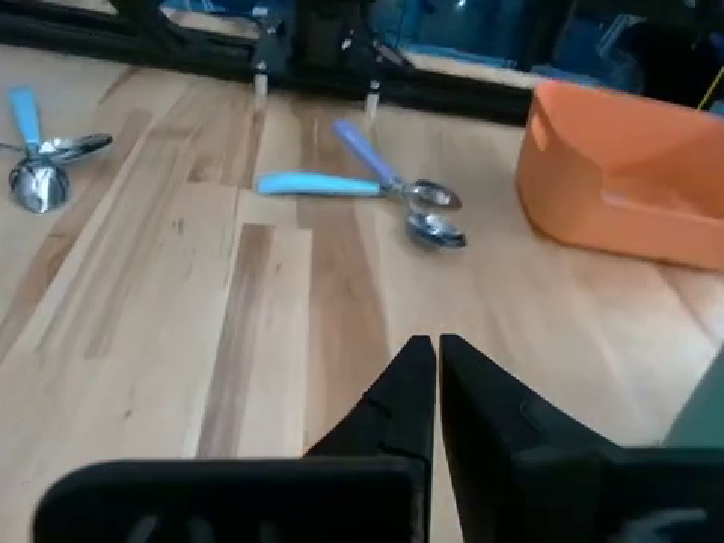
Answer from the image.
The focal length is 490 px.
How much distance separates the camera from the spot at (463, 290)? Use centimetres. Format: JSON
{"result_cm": 31.1}
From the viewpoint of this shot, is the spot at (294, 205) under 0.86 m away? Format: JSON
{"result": true}
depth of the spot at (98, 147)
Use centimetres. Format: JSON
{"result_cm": 34.3}
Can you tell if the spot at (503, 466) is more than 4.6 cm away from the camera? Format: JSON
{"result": true}
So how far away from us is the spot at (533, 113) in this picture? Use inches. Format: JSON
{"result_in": 15.2}
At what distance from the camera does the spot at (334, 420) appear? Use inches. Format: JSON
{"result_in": 9.0}
